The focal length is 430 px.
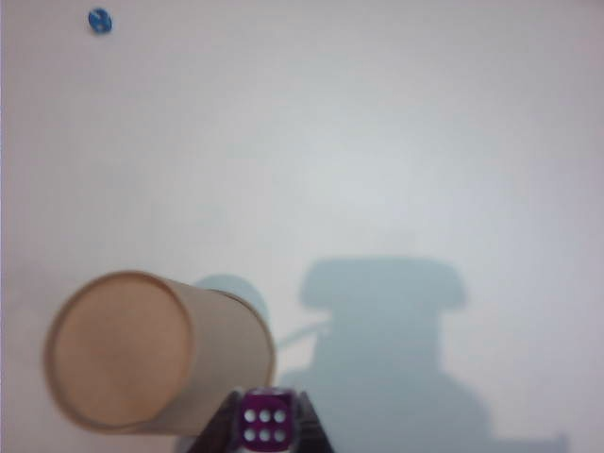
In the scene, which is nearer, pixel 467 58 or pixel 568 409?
pixel 568 409

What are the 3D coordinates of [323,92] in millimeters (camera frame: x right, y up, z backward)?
(10, 86, -280)

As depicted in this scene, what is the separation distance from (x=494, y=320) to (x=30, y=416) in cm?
25.2

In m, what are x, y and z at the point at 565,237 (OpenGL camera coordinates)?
(0.141, -0.007, -0.236)

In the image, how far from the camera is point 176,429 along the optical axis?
0.540 ft

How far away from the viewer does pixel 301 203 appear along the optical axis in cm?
25.7

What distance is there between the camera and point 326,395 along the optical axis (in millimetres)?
221

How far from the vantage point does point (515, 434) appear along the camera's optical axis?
20.8cm

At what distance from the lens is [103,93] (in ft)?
0.969

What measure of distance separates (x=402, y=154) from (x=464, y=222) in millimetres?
55

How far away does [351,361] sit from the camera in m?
0.225

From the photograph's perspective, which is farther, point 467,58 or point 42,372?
point 467,58

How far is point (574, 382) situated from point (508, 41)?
0.207m

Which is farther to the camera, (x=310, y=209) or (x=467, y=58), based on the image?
(x=467, y=58)

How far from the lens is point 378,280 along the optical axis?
0.779ft

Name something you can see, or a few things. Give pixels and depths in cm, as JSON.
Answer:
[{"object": "purple die", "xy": [265, 421], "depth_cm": 9.5}]

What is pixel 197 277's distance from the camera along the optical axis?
247 millimetres

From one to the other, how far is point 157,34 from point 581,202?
0.972 feet
